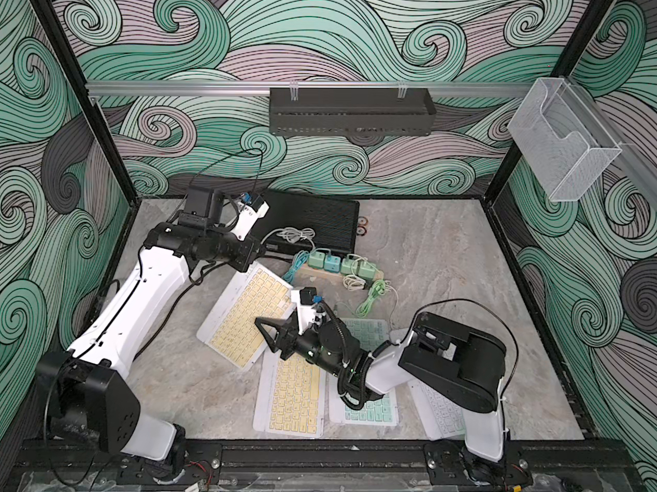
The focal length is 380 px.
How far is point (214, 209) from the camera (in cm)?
64.4
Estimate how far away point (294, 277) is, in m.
1.023
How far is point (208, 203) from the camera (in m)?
0.629
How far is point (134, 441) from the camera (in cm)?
53.0
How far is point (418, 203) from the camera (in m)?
1.232
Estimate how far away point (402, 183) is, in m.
1.243
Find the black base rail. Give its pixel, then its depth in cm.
(67, 458), 76.2 cm
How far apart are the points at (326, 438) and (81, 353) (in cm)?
55.8
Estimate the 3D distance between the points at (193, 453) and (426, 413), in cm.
49.2
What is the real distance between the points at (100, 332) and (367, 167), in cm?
94.1
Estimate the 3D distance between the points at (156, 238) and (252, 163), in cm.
66.1
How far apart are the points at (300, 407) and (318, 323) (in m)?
0.209
